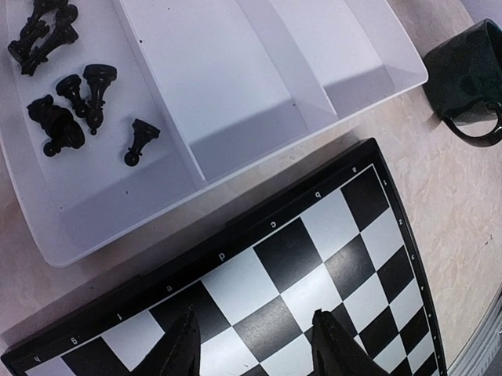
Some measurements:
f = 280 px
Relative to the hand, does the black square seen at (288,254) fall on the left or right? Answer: right
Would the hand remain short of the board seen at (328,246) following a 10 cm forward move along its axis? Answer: No
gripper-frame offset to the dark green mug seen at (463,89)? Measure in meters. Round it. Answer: 0.18 to the right, 0.08 up and 0.13 forward
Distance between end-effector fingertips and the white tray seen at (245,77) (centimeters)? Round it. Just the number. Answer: 14
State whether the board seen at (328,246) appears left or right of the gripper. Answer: right
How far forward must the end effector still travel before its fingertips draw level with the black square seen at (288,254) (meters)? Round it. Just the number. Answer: 0.05
